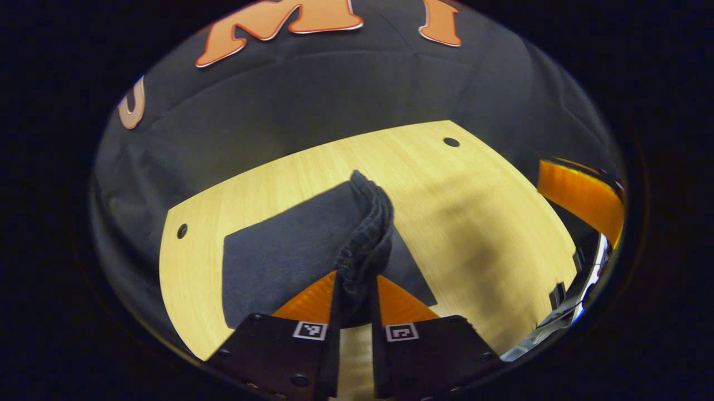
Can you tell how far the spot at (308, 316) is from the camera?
about 8.2 centimeters
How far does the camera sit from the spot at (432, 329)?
about 6.3 centimeters
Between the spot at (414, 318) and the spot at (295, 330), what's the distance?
about 6.7 centimeters
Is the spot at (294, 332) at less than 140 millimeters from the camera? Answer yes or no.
yes
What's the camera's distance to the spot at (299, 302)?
about 9.9 centimeters
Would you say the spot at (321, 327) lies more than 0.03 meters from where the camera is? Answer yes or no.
yes
